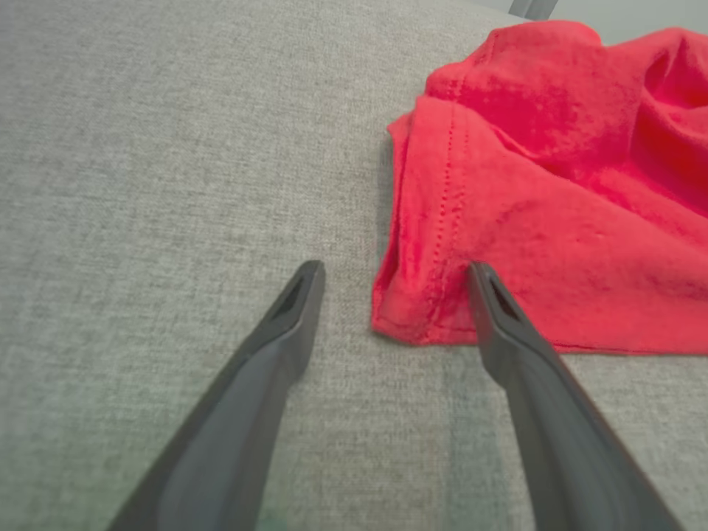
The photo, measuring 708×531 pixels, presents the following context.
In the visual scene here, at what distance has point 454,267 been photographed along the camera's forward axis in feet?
0.339

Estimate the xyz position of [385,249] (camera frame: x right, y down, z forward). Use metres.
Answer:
(0.010, -0.005, 0.113)

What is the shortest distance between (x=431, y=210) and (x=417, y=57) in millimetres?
121

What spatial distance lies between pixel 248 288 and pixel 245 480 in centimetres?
4.9

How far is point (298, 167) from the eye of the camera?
0.410ft

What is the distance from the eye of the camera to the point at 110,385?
0.084 metres

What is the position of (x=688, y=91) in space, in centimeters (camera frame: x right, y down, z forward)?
(16.3, -8.5, 15.6)

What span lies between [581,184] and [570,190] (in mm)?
30

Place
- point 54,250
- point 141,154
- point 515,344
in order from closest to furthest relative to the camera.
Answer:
point 515,344
point 54,250
point 141,154

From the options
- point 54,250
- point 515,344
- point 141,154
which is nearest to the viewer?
point 515,344

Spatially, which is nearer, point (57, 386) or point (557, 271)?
point (57, 386)

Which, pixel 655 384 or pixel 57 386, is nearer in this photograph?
pixel 57 386

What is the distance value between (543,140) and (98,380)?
159mm

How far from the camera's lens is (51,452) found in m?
0.077

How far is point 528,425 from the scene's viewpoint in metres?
0.066

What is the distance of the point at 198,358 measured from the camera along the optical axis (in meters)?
0.090

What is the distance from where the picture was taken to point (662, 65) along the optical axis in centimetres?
14.5

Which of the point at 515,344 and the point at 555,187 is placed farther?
the point at 555,187

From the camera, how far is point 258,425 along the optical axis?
68 millimetres

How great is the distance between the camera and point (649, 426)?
9.8 cm

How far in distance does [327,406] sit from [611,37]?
78.3cm

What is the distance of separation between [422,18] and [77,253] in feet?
0.747

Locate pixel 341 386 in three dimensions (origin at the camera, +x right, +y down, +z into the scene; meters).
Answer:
(-0.003, 0.030, 0.091)
